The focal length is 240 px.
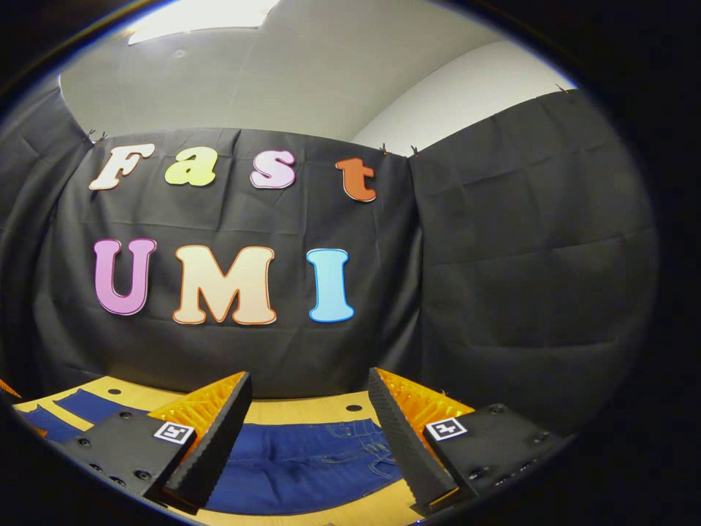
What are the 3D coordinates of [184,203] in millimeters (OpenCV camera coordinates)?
(-541, -234, 607)

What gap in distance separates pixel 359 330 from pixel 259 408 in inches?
19.30

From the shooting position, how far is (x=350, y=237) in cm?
89.0

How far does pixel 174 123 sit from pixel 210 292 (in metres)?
2.071

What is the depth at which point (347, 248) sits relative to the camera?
0.874 meters

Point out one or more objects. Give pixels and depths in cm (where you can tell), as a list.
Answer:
- jeans (304, 460)
- black cloth wall (500, 292): 76.0 cm
- desk (310, 413): 60.4 cm

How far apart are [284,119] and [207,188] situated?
1608mm

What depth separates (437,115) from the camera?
1.166 m

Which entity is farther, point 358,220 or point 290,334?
point 358,220

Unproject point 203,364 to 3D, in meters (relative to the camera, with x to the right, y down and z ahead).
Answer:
(-0.468, 0.385, 0.584)

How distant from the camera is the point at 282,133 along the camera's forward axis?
2.729ft

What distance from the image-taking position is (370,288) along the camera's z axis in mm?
886

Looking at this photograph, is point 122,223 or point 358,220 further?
point 358,220

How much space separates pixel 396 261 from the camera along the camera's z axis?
3.197 feet

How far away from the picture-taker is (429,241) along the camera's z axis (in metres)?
1.042

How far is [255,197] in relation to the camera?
0.739 metres

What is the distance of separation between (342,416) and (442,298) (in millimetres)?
677

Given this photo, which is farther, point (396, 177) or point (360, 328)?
point (396, 177)
